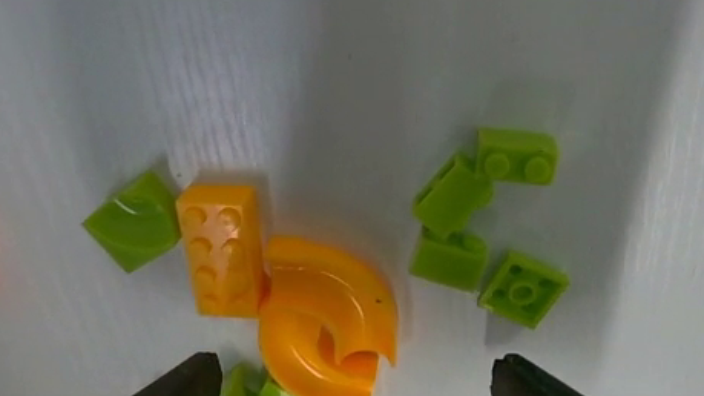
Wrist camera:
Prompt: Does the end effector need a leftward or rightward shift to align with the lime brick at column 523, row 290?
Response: Right.

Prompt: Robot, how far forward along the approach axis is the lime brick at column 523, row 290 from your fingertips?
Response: About 0.011 m.

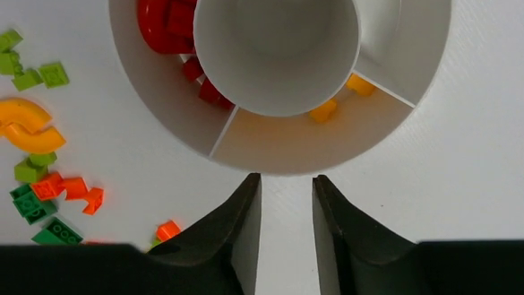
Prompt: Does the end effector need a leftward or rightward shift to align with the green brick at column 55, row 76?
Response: Left.

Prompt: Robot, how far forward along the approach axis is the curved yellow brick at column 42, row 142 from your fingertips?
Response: About 0.089 m.

